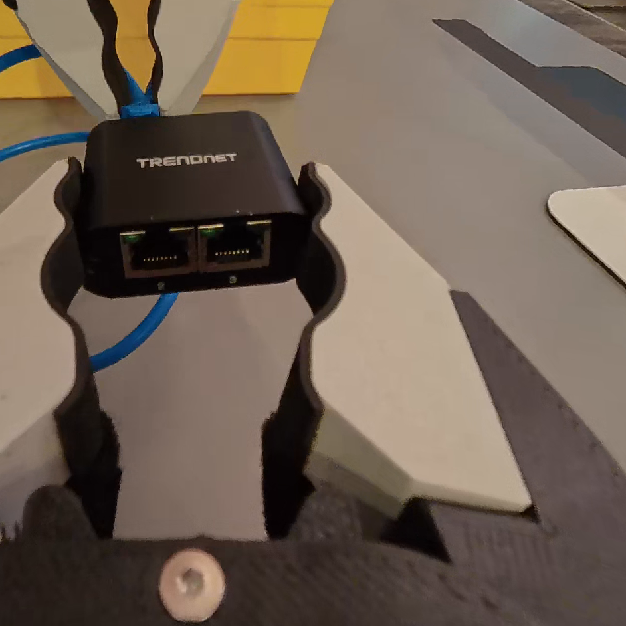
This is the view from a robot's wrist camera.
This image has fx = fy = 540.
Between the point at <21, 275> and the point at <284, 129>, the one that comes first in depth is the point at <21, 275>.
The depth of the point at <463, 446> is 8 cm.
Measured from the camera, the point at <27, 74> is 33 cm away.
The real-world distance between the point at <463, 446> and the point at <15, 38> is approximately 37 cm.
Weighing the point at <520, 157> against the point at <15, 38> for camera distance, the nearer is the point at <15, 38>.
The real-world distance between the point at <284, 129> and the point at <520, 157> is approximately 18 cm.
In the real scene, the point at <21, 275> and the point at <27, 74> are separated by 34 cm, point to point.
The camera is separated from the point at <135, 286> by 12 cm.
